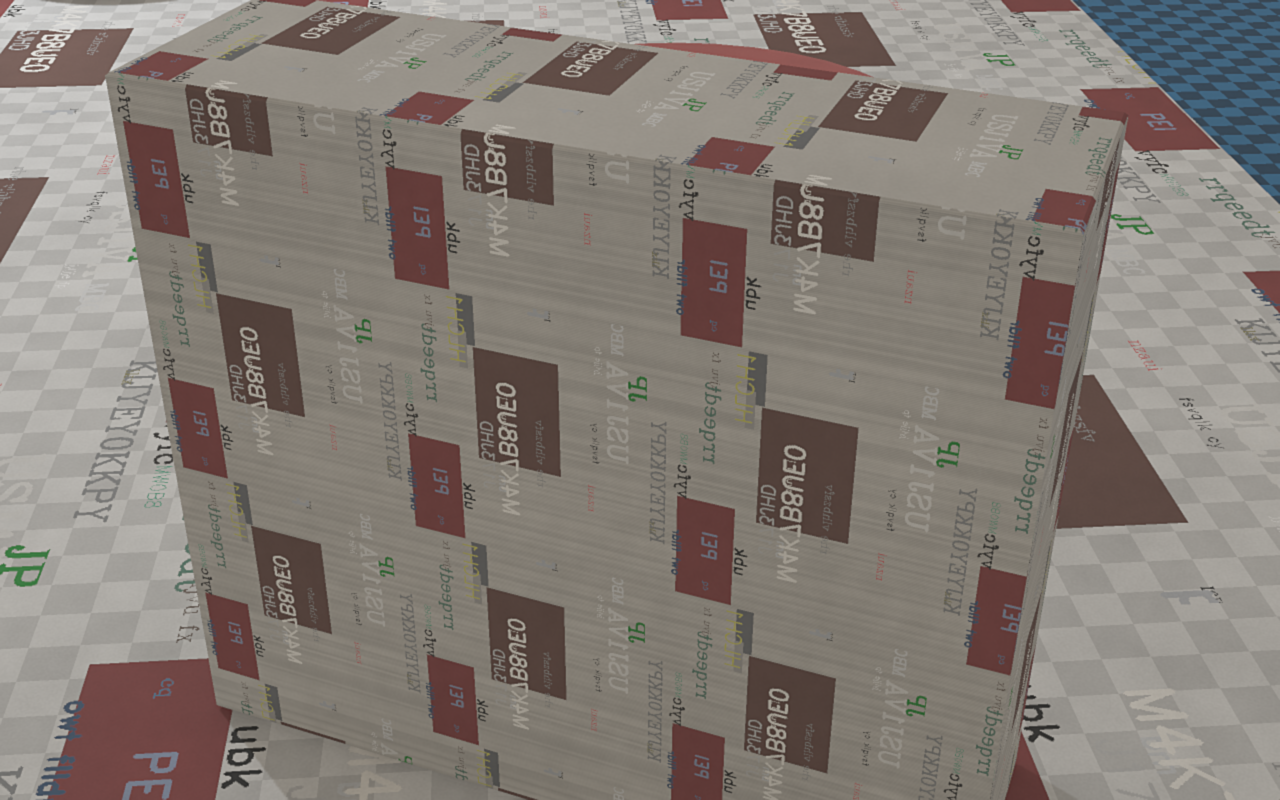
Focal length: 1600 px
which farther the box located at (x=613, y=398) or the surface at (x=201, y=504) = the surface at (x=201, y=504)
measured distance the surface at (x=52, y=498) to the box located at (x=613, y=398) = 26.5 cm
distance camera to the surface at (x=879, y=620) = 33.5 cm
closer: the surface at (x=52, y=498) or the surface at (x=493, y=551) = the surface at (x=493, y=551)
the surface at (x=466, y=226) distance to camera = 32.5 cm
